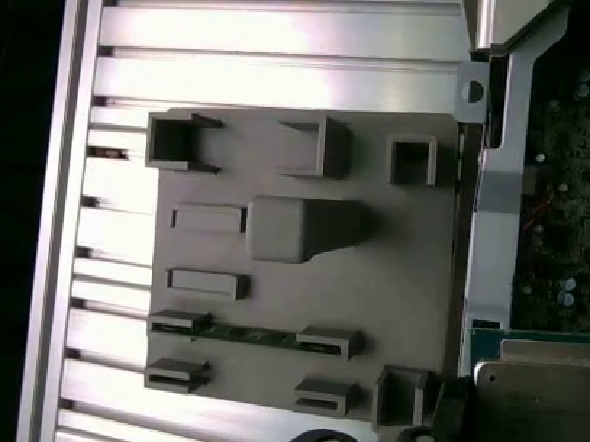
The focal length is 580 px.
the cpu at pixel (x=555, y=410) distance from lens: 0.124 metres
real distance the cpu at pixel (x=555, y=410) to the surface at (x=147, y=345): 0.307 metres
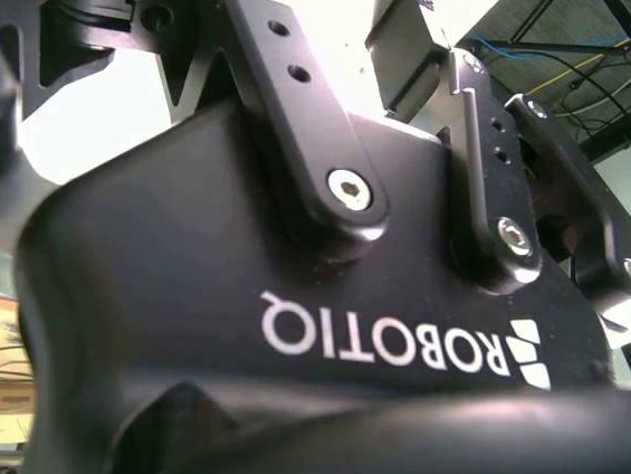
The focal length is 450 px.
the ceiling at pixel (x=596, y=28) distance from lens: 1.166 metres
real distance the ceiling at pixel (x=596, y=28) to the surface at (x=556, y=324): 1.412 metres
